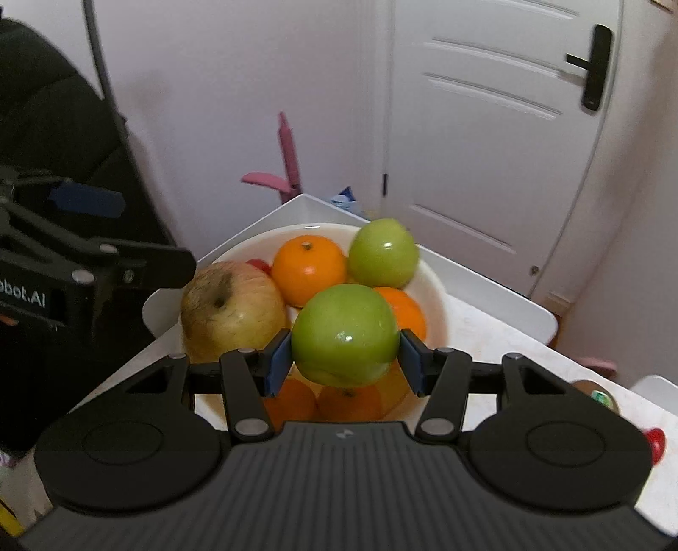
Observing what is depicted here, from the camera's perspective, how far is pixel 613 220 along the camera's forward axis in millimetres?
743

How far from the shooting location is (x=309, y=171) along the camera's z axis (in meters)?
0.996

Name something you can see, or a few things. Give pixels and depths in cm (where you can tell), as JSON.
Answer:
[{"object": "white bowl", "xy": [435, 297], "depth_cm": 22.4}, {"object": "kiwi", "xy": [601, 396]}]

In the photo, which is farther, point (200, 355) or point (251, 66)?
point (251, 66)

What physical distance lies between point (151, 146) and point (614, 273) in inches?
49.00

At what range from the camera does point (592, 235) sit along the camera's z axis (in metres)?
0.828

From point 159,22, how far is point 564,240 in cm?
131.2

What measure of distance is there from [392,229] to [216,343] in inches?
5.37

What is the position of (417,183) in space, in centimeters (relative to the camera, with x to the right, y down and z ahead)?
(29.7, -32.2, 121.0)

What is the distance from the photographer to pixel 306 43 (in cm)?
71.4

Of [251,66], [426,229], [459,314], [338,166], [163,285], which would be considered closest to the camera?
[163,285]

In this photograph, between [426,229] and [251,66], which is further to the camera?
[426,229]

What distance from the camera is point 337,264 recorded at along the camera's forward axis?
0.748 feet

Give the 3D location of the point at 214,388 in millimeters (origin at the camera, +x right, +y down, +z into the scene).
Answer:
(-40, 39, 87)

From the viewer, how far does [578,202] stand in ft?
2.645

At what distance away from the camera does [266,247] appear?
0.871 ft

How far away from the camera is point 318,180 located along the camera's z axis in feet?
3.466

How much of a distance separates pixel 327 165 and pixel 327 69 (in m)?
0.336
